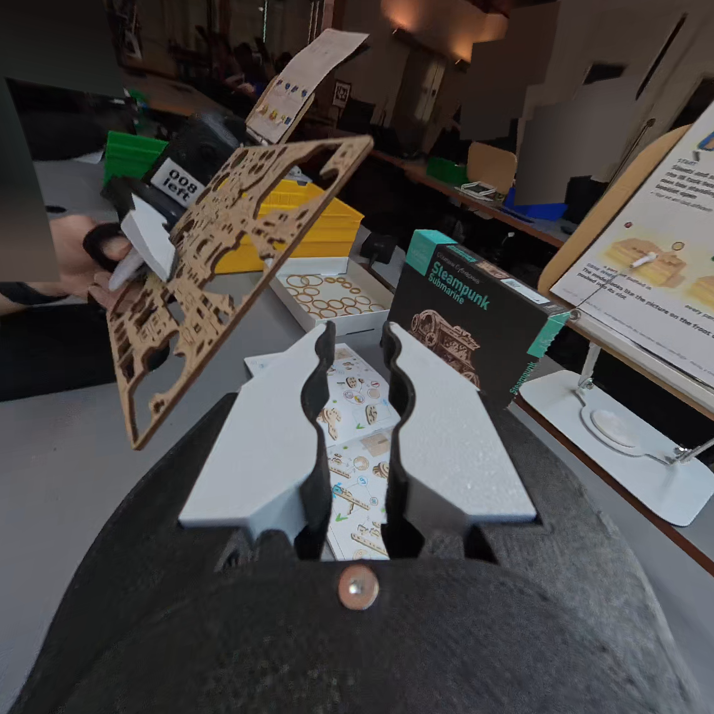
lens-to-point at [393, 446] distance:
0.08 m
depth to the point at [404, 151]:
2.50 m
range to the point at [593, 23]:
3.62 m
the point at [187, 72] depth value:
4.60 m
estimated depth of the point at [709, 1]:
2.91 m
